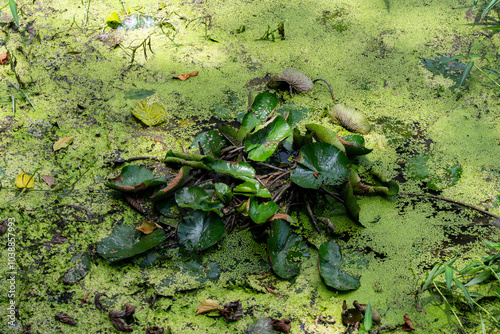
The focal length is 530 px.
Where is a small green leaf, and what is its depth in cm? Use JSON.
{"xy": [200, 230], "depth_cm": 156.1}
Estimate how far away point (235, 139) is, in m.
1.741
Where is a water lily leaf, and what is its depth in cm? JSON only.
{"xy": [128, 242], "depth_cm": 154.4}
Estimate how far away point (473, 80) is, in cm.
211.1
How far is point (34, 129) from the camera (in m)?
1.813
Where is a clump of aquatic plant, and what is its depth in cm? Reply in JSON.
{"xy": [253, 191], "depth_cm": 160.0}
